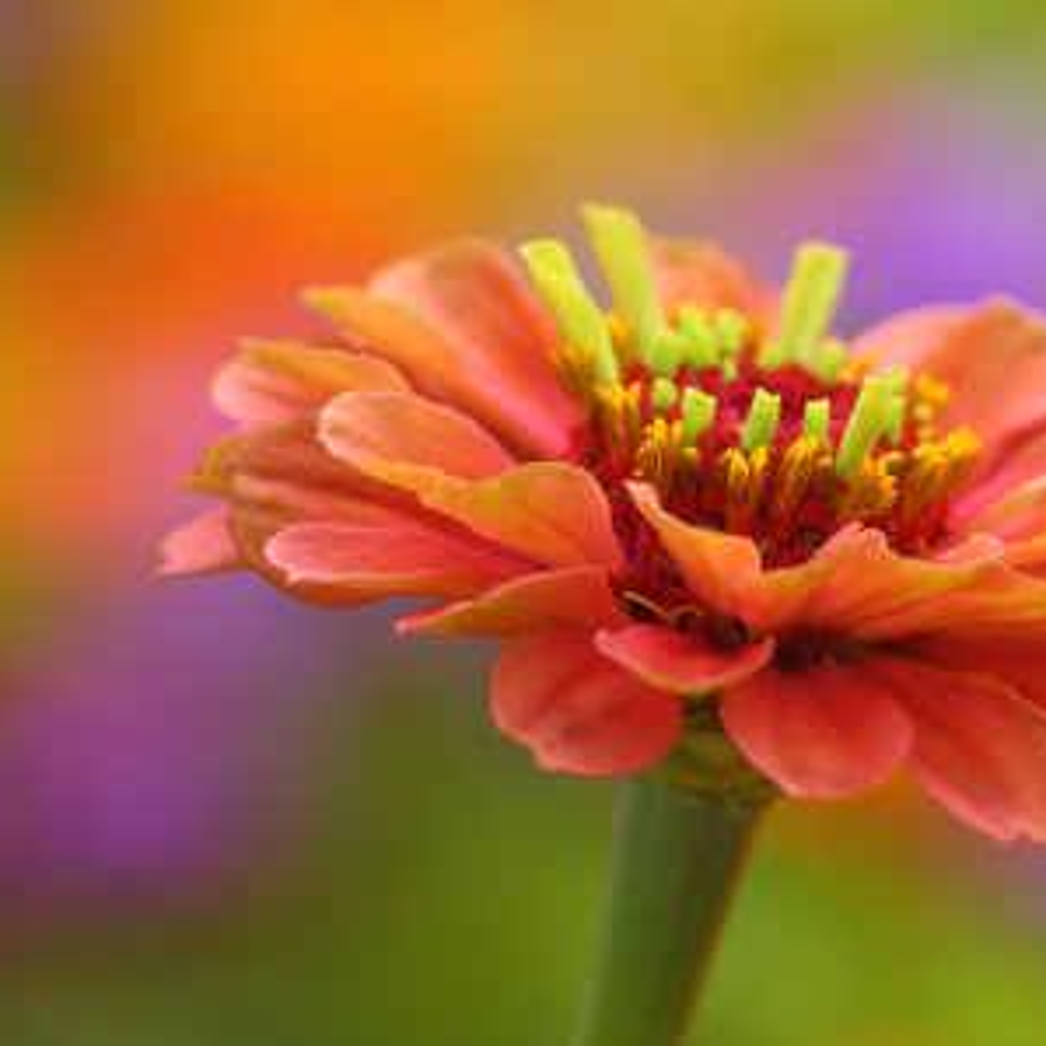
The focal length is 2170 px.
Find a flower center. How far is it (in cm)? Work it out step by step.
Position in the image: (739, 418)
Opposite edges: (523, 253), (946, 516)
Size in the image = sqrt((946 - 523)**2 + (516 - 253)**2) = 498 px
Physical size ~ 3.0 cm
Depth = focal length * physical size / size in the image = 2170 * 3.0 / 498 = 13.1 cm
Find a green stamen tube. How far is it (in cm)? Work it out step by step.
Position in the image: (627, 271)
Opposite edges: (603, 208), (648, 358)
Size in the image = sqrt((648 - 603)**2 + (358 - 208)**2) = 157 px
Physical size ~ 1.0 cm
Depth = focal length * physical size / size in the image = 2170 * 1.0 / 157 = 13.8 cm
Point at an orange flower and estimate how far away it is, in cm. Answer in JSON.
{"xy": [750, 523], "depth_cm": 12.2}
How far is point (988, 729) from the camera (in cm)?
11.4
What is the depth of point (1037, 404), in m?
0.15
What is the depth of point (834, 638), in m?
0.12
